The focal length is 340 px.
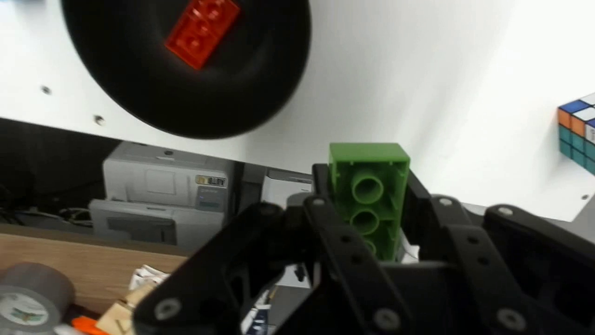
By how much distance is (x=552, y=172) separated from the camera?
418mm

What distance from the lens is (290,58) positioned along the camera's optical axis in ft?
0.925

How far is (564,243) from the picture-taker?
0.336ft

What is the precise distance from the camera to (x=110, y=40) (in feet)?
0.875

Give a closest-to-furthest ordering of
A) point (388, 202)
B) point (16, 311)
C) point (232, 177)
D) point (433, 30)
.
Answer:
point (388, 202) → point (433, 30) → point (16, 311) → point (232, 177)

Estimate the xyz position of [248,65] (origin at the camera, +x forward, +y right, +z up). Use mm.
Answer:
(312, -46, 94)

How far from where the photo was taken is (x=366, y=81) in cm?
34.8

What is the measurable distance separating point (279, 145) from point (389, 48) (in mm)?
152

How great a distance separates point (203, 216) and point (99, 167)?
537mm

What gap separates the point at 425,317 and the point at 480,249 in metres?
0.028

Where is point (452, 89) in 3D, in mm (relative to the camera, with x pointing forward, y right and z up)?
(355, 160, 83)

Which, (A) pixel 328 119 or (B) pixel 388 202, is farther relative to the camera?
(A) pixel 328 119

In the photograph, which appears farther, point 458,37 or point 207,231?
point 207,231

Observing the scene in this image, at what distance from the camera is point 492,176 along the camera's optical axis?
42.1 centimetres

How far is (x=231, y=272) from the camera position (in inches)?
3.57

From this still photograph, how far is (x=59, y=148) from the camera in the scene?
1270 mm

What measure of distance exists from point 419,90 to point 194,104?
0.741ft

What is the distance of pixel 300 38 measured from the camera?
10.46 inches

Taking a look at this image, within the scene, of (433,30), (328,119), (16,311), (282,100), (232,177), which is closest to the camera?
(282,100)

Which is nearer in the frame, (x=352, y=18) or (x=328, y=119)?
(x=352, y=18)

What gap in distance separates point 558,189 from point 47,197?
5.348 feet

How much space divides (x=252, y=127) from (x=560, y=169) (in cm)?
38.1

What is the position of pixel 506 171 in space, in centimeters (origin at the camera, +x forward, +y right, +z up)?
(41.7, 25.4, -0.4)
